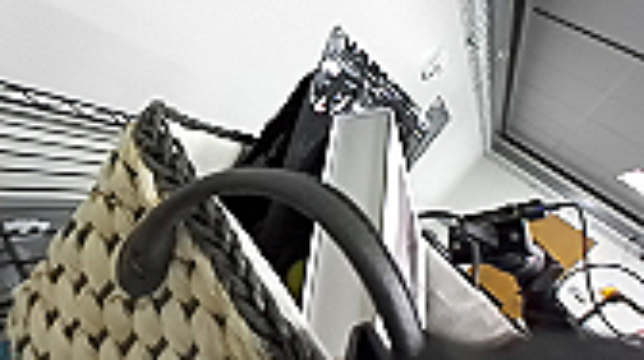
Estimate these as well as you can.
Input: Measure the point at <36, 235> to the point at <588, 193>, straight line. [feet] Round it. Don't use digits.
Output: Fifteen feet.
Input: Give me the depth of the point at <607, 227>. [feet] Round it. Don't use digits.
Output: Twelve feet.
Input: Quick one: depth of the point at <492, 70>? [feet] Round it. Don't use digits.
Output: Seven feet.
Input: depth of the point at <36, 235>
[feet] Round it. Don't use digits.
Output: Two feet.
Input: From where this photo was taken, how far away is the point at <603, 70>? [feet] Round it. Don't use digits.
Output: Six feet.
Input: I'd like to know which is nearer the camera: the point at <573, 178> or the point at <266, 36>.
Output: The point at <266, 36>.
Input: what depth is the point at <588, 193> at
[feet] Round it. Don't use digits.
Output: Twelve feet.
Input: distance from the point at <573, 178> to the point at <492, 70>? [feet] Round it. Don't use digits.
Output: Eight feet.
